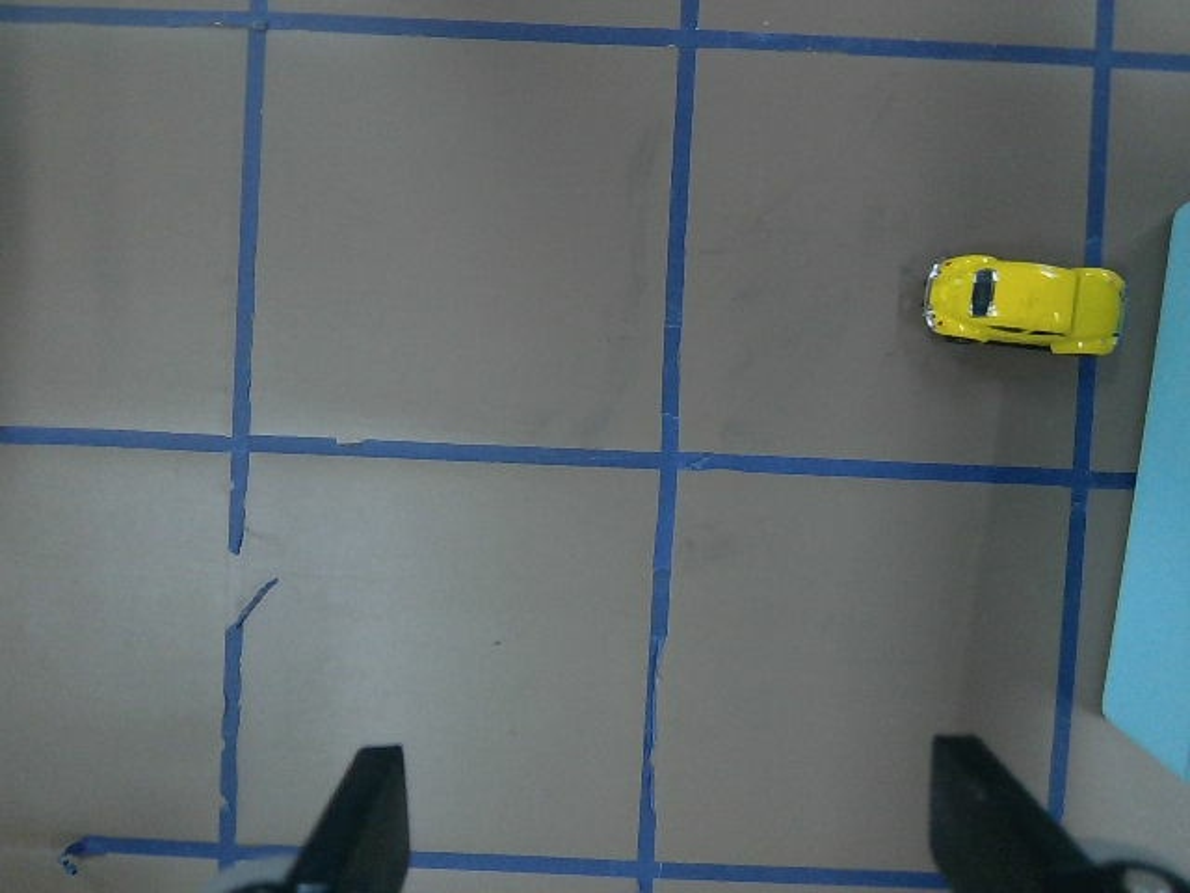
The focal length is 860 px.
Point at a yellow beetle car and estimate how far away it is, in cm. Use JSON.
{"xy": [986, 298], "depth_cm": 46.4}
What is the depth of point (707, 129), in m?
0.489
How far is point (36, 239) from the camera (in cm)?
49.1
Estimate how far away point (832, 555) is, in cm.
50.0
